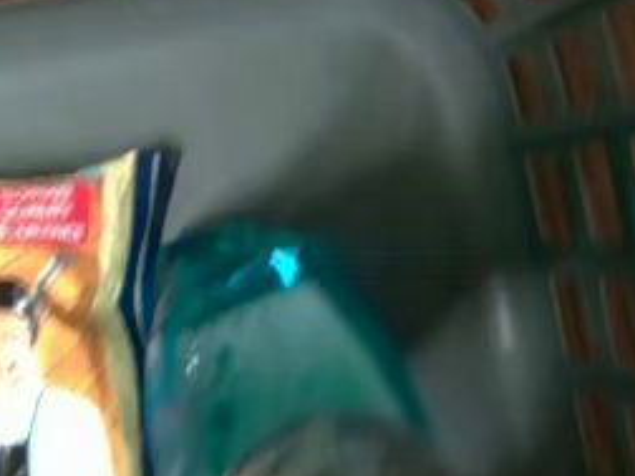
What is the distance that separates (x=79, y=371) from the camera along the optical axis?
0.655ft

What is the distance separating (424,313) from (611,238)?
0.062 meters

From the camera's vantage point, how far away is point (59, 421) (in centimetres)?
19.6

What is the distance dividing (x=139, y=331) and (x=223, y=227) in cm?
3.7

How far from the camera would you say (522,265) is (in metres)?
0.247

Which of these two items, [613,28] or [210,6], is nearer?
[613,28]

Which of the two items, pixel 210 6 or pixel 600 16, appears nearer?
pixel 600 16

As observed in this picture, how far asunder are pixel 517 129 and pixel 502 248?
36 millimetres

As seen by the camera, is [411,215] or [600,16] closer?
[600,16]

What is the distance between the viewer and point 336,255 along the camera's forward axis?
0.798 ft

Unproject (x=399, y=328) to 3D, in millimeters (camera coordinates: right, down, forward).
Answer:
(25, 27, 247)

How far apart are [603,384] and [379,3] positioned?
126mm

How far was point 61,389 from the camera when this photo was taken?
197 mm

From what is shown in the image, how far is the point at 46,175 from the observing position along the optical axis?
8.97 inches

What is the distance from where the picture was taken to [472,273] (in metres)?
0.250

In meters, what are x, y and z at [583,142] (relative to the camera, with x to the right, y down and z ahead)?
(0.069, -0.025, 0.211)

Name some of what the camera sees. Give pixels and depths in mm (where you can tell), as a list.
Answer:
- bottle (273, 336)
- basket (346, 56): 243 mm

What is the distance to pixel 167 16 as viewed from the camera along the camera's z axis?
0.753ft
